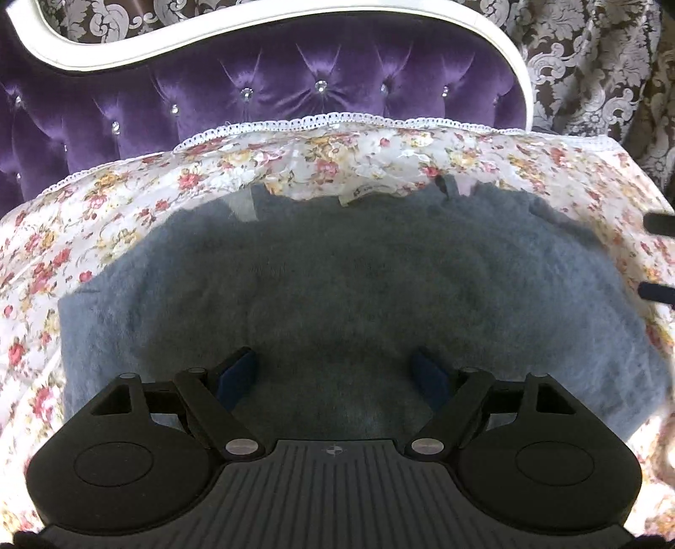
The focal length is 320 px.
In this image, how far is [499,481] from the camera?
0.151 feet

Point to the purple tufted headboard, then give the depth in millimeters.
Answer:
[274, 85], 319 millimeters

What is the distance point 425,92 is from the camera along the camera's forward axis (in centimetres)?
35.6

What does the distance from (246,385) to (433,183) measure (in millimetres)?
232

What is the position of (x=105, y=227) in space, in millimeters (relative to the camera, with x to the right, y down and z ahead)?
(-202, -50, 224)

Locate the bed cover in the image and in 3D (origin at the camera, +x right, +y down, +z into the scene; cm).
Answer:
(106, 202), at (-22.1, -7.9, 24.2)

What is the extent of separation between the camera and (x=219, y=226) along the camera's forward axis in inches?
8.40

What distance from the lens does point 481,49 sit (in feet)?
1.069

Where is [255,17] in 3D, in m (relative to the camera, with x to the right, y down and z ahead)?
(-0.095, -0.325, 0.273)

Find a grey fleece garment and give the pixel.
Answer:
(338, 287)

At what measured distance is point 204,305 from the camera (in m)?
0.168

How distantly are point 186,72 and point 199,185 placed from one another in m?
0.182

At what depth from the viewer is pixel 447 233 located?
0.700 ft

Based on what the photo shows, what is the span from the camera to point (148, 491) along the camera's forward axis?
1.67 inches

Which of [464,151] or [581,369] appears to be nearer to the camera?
[581,369]

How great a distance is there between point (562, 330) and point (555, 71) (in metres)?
0.524

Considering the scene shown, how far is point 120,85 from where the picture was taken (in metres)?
0.271

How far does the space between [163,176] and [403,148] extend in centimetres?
24.5

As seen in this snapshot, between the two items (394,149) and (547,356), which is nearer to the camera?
(547,356)

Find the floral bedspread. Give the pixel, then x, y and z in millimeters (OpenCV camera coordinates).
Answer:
(127,202), at (-192, -76, 243)

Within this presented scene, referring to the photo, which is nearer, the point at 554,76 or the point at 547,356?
the point at 547,356
